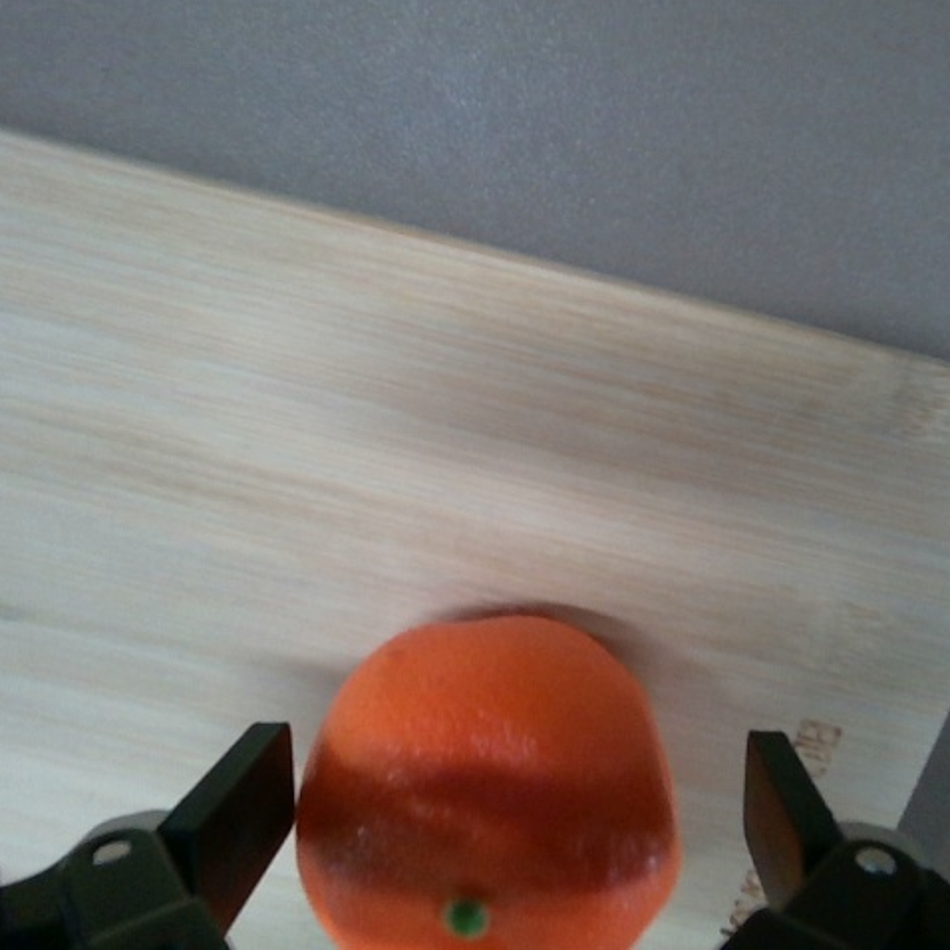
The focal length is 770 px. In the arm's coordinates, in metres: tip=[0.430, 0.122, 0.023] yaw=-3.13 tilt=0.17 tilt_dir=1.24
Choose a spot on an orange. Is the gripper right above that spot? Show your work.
Orange: pixel (483, 734)
Spot straight below the gripper: (520, 772)
Error right in the picture ≈ -0.003 m
Error up in the picture ≈ 0.026 m
Picture right, in the arm's axes = (cos(yaw), sin(yaw)) = (cos(-3.13), sin(-3.13)) = (-1.000, -0.012)
Picture up, in the arm's axes = (-sin(yaw), cos(yaw)) = (0.012, -1.000)
Move = error right × picture right + error up × picture up = -0.003 × (-1.000, -0.012) + 0.026 × (0.012, -1.000) = (0.003, -0.026) m
Goal = tip + move = (0.430, 0.122) + (0.003, -0.026) = (0.433, 0.096) m
Distance to move = √(0.003² + (-0.026)²) = 0.026 m
Lined up (within 0.02 m)? 0.026 ≥ 0.02, so no
